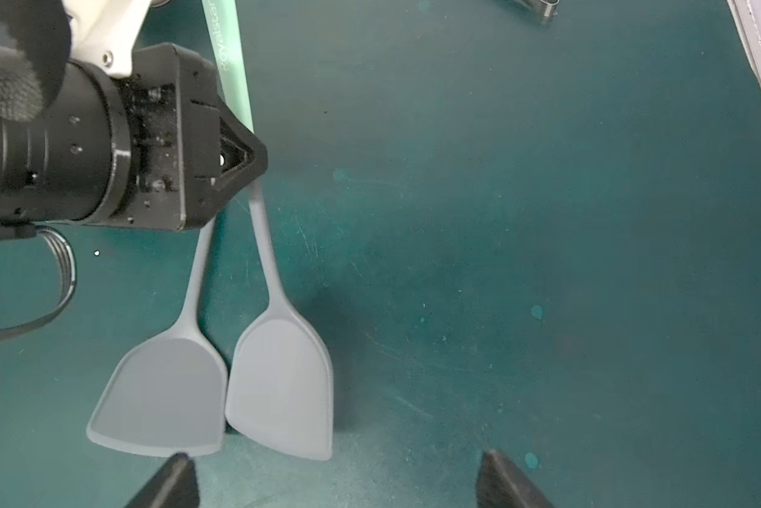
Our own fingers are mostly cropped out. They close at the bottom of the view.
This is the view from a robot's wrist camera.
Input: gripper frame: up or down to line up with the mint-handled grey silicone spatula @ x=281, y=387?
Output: Down.
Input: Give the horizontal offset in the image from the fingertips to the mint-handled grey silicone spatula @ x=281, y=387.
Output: 4.2 centimetres left.
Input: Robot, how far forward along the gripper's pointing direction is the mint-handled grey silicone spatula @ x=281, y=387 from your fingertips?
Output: Approx. 18.7 centimetres.
